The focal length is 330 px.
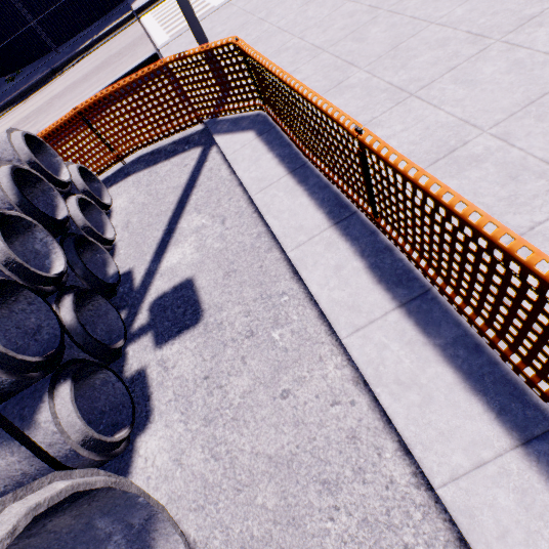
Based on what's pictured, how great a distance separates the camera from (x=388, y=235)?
127 inches

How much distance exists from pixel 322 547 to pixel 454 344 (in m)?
1.79

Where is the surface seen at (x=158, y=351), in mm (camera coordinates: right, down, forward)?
(-1387, 930, 3863)

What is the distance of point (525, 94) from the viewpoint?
3705 mm

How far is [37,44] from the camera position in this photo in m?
19.1

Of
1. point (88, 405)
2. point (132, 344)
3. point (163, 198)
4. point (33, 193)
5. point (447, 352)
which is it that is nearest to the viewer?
point (447, 352)

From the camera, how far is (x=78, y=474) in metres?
2.11

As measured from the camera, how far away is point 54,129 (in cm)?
626

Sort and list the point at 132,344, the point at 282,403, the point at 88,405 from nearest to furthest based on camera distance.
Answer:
the point at 282,403, the point at 88,405, the point at 132,344

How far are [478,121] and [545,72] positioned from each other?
3.02 feet

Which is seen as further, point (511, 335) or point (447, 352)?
point (447, 352)

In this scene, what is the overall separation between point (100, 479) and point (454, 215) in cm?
281

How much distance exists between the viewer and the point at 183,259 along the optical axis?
462 centimetres

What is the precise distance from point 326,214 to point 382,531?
2976mm

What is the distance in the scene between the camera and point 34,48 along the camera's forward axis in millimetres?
19322

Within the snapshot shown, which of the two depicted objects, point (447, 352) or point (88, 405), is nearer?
point (447, 352)

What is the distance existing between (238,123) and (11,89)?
19.4m

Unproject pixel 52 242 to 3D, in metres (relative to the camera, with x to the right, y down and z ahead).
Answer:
(-2.67, -0.38, 3.95)

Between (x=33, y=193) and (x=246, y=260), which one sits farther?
(x=33, y=193)

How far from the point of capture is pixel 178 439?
10.3 feet

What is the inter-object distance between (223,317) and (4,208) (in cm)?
283

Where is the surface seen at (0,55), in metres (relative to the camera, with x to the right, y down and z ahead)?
(-16.30, -12.96, 20.01)

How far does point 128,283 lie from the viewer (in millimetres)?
4810
